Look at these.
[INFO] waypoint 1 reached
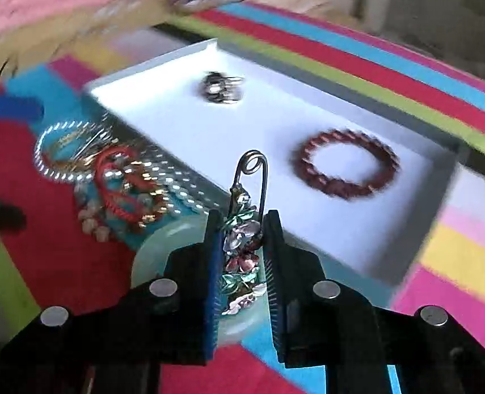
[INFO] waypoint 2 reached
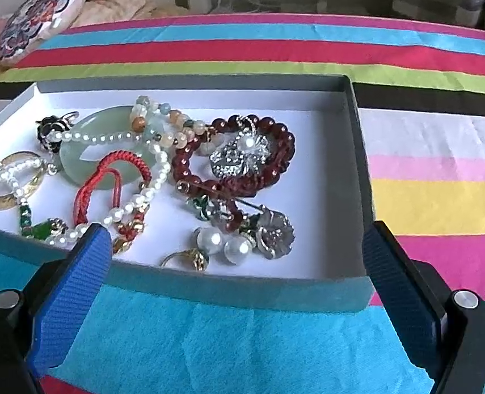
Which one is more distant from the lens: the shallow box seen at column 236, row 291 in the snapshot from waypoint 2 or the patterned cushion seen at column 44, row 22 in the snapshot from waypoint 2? patterned cushion
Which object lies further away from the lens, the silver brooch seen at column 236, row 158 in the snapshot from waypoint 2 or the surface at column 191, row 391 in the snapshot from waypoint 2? silver brooch seen at column 236, row 158 in the snapshot from waypoint 2
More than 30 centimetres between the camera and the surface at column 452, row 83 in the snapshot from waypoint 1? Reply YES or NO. YES
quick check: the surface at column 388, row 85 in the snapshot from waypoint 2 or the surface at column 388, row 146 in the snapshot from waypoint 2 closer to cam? surface at column 388, row 146 in the snapshot from waypoint 2
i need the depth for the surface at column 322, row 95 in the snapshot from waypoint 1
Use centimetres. 32.0
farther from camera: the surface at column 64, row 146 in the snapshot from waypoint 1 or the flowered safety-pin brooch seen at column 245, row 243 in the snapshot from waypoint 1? surface at column 64, row 146 in the snapshot from waypoint 1
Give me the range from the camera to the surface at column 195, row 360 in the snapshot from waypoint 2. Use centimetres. 14.1
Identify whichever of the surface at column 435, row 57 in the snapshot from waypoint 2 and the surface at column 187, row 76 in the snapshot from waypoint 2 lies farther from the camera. surface at column 435, row 57 in the snapshot from waypoint 2
